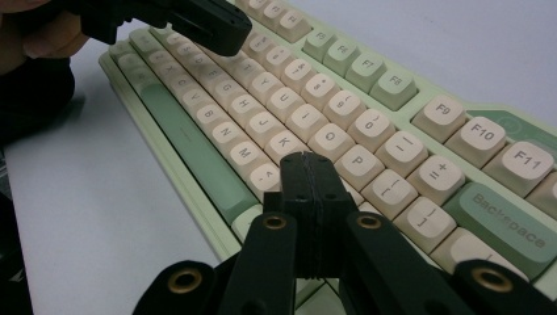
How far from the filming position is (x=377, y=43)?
223mm

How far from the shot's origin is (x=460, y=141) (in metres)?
0.127

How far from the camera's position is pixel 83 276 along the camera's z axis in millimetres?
156

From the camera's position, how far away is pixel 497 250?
0.106 m

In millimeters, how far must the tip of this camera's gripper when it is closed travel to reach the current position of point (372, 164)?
40

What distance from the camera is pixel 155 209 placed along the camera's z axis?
6.78 inches

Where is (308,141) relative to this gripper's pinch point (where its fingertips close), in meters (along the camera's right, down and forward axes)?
(0.007, -0.015, 0.038)

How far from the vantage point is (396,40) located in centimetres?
22.3

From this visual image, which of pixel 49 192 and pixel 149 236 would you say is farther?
pixel 49 192

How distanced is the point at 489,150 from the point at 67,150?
0.263 metres

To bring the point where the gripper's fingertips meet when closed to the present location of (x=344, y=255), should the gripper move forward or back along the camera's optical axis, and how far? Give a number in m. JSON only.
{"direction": "back", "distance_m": 0.041}

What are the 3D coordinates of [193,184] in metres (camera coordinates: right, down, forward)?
(-0.044, 0.014, 0.150)

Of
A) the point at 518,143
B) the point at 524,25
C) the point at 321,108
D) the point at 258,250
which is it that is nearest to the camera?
the point at 258,250

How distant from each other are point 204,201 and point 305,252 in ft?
0.264

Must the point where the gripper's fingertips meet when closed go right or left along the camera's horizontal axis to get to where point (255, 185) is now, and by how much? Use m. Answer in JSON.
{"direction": "left", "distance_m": 0.020}

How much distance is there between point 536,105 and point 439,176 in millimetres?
108

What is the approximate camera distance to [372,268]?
0.055 meters

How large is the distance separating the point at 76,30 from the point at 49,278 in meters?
0.146

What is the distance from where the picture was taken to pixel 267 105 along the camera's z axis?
0.168 meters

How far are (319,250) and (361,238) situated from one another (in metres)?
0.017

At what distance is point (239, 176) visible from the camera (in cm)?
14.8

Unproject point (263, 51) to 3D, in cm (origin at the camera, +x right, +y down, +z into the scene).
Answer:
(-0.9, -6.9, 18.6)

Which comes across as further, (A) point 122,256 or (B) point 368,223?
(A) point 122,256

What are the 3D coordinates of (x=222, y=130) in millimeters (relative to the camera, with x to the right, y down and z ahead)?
(-31, -15, 159)

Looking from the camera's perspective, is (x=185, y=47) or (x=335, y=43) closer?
(x=335, y=43)

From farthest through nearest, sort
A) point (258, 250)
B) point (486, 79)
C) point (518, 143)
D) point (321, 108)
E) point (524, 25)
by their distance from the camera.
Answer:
point (524, 25) > point (486, 79) > point (321, 108) > point (518, 143) > point (258, 250)

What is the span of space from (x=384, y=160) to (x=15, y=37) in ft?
0.705
